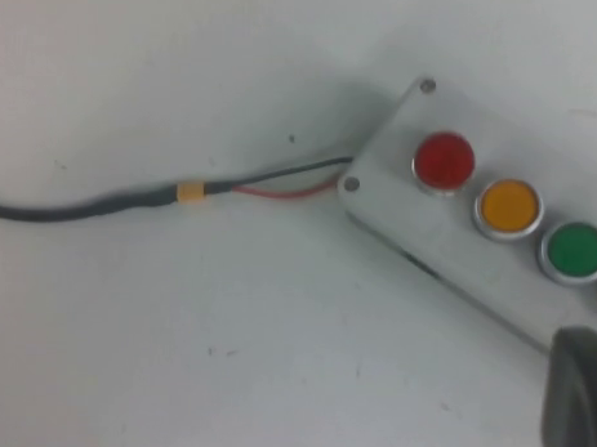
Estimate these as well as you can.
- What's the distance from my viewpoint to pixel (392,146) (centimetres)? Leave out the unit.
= 35.7
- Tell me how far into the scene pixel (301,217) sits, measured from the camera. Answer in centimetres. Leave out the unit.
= 42.8
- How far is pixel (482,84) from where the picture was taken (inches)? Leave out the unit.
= 16.8
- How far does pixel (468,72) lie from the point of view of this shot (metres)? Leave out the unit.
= 0.430
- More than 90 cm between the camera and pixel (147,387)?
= No.
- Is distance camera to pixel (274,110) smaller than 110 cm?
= Yes.
